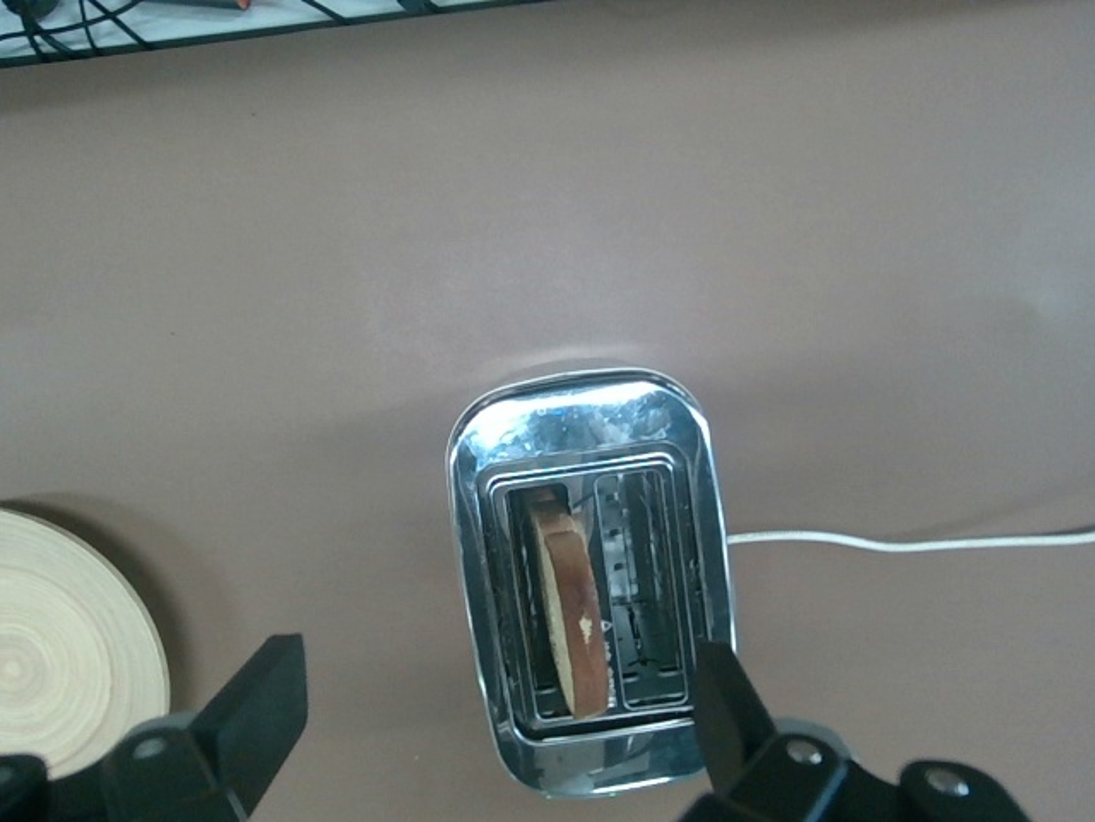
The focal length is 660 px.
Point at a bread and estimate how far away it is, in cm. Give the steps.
Position in the image: (572, 607)
Edges: (553, 498), (590, 716)
Span in the image = sqrt((590 - 553)^2 + (716 - 498)^2) = 221 px
Physical span ≈ 11.6 cm
Distance from the camera = focal length * physical span / span in the image = 660 * 11.6 / 221 = 34.6 cm
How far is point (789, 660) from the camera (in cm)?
57.3
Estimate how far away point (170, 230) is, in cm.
53.4
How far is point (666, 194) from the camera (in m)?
0.53
